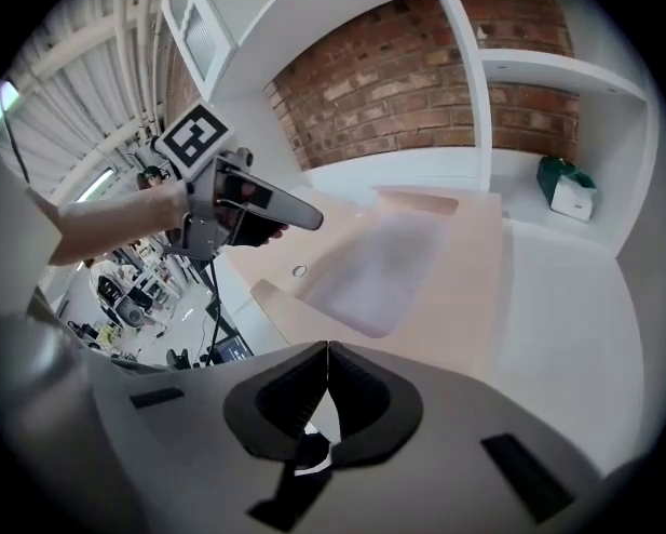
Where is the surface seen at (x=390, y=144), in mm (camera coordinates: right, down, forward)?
(199, -420, 465)

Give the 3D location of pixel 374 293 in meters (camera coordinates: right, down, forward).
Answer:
(0.053, 0.034, 0.206)

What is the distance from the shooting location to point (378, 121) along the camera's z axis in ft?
1.395

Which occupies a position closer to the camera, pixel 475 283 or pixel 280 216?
pixel 475 283

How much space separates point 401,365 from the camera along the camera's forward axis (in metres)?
0.074

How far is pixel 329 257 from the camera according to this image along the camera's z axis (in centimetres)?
29.5

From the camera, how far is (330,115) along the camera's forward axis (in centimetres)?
48.5

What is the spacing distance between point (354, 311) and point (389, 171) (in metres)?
0.482

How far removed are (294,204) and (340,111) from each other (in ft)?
1.900

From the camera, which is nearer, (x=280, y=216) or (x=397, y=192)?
(x=280, y=216)

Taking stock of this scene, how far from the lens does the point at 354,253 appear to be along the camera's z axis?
0.279 meters

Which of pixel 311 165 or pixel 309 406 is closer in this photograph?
pixel 309 406

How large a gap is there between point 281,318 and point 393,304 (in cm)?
12.7

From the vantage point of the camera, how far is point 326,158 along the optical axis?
658mm

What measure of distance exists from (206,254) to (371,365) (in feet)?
0.626

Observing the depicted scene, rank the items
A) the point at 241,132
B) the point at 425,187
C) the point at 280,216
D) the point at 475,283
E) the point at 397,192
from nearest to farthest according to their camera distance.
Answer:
1. the point at 475,283
2. the point at 280,216
3. the point at 425,187
4. the point at 397,192
5. the point at 241,132

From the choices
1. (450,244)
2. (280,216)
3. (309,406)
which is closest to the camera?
(309,406)

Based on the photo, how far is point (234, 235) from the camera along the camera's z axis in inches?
7.30

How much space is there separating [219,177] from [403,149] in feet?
1.867

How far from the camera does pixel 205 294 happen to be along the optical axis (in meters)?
1.994

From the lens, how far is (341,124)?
0.500 m

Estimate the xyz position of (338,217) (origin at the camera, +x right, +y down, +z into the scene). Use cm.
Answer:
(1.3, -11.7, 37.8)

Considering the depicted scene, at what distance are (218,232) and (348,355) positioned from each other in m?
0.173
